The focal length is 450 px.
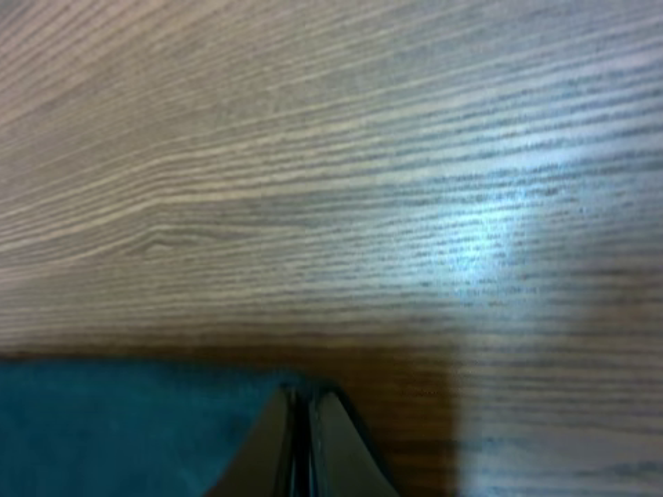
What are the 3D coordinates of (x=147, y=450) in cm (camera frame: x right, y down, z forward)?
(-9.3, 10.2, 22.0)

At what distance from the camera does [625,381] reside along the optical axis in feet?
0.46

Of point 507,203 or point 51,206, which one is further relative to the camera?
point 51,206

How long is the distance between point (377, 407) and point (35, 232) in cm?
23.2

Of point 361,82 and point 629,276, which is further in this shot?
point 361,82

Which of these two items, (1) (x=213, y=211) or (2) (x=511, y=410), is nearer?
(2) (x=511, y=410)

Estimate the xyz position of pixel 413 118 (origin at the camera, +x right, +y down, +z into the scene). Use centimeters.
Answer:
(3.0, -4.8, 16.6)

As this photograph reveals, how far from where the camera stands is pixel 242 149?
198 millimetres

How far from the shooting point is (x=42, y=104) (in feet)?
0.85

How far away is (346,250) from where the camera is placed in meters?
0.18

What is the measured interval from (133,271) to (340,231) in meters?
0.12

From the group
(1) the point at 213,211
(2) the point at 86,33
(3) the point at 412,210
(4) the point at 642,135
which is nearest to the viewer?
(4) the point at 642,135

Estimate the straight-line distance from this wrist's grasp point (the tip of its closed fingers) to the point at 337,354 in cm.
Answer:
8.6

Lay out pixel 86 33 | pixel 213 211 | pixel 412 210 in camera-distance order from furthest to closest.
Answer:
pixel 86 33
pixel 213 211
pixel 412 210

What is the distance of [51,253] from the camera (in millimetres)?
258

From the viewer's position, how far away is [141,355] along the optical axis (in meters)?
0.23

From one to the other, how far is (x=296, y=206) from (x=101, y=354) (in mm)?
146

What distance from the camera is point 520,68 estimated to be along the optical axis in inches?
5.94

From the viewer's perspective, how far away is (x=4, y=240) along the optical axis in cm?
27.9

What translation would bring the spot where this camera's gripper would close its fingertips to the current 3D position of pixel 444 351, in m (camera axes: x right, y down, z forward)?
(0.046, 0.002, 0.067)

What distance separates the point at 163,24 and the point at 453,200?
169 millimetres

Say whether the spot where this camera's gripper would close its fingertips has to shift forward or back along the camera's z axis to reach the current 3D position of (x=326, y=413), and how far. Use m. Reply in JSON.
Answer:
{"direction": "back", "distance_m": 0.017}

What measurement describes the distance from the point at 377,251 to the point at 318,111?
0.205ft

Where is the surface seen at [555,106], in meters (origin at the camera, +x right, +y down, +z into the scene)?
(0.071, -0.045, 0.147)

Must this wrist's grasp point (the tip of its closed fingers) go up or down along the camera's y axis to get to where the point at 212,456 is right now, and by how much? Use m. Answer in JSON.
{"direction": "down", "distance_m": 0.061}

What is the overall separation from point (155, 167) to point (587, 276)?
192mm

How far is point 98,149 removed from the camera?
0.24 meters
